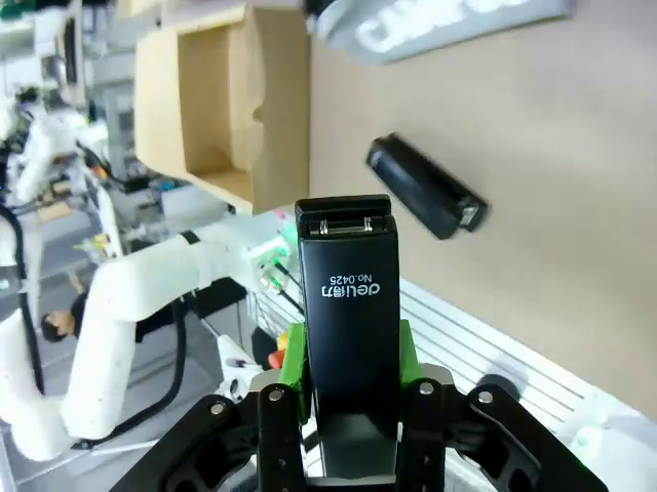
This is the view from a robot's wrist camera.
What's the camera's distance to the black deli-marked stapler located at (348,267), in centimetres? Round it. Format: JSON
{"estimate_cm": 10}
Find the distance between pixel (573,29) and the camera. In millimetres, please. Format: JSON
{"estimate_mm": 197}
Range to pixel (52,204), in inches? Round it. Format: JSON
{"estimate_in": 82}
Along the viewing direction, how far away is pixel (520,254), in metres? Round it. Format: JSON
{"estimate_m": 0.30}
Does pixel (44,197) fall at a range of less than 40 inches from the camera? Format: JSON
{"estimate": false}
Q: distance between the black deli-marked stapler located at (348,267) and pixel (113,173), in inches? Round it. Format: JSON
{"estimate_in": 81}
